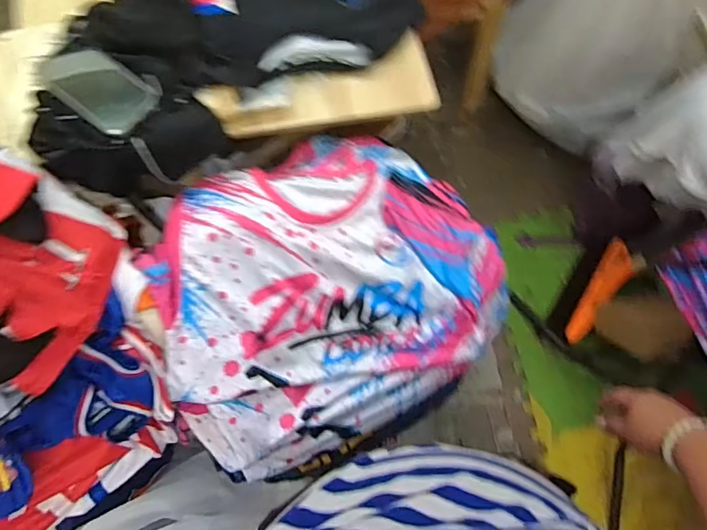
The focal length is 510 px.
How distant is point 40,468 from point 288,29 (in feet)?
2.423

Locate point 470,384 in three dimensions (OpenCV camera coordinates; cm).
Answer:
(28.7, 29.5, 126.2)

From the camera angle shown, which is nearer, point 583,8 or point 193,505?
point 193,505

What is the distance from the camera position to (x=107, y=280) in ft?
2.249

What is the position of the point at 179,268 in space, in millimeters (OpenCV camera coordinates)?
(-244, 5, 719)

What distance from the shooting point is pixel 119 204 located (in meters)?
0.966

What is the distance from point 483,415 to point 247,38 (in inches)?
38.99

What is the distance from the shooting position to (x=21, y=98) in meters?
0.696

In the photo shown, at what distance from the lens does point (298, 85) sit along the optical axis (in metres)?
0.771

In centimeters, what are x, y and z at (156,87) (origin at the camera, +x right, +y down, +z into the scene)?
(-26.9, -24.3, 69.9)

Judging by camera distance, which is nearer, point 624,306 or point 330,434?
point 330,434

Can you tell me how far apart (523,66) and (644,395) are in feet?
3.592

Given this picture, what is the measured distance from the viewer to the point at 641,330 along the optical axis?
109.5 cm

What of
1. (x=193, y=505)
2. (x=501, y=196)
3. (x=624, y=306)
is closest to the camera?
(x=193, y=505)

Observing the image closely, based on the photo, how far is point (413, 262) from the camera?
0.791 m

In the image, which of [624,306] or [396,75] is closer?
[396,75]

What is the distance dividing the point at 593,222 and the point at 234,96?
1.049m

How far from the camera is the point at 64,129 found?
2.293 ft

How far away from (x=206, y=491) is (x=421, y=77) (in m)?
0.784

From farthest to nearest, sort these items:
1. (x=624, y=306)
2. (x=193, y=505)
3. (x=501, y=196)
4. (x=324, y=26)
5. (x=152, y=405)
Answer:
(x=501, y=196) > (x=624, y=306) > (x=193, y=505) > (x=324, y=26) > (x=152, y=405)

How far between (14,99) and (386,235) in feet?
1.800

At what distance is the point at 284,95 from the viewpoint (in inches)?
29.72

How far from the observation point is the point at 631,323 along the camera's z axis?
113.0 cm
